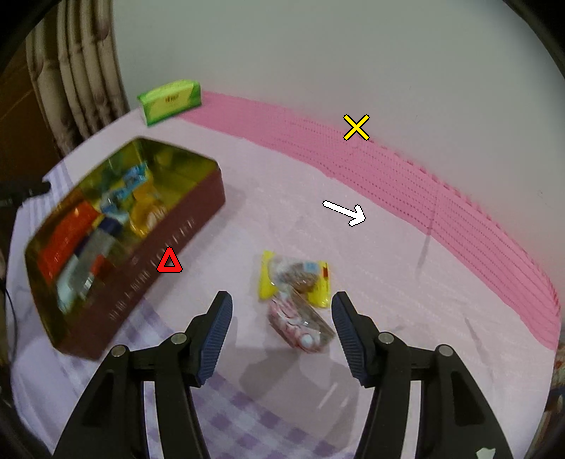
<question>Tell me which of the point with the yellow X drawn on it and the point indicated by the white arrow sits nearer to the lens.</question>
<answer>The point indicated by the white arrow.</answer>
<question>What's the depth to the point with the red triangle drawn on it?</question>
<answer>176 millimetres.</answer>
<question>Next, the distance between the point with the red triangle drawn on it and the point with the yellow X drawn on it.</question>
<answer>349 millimetres.</answer>
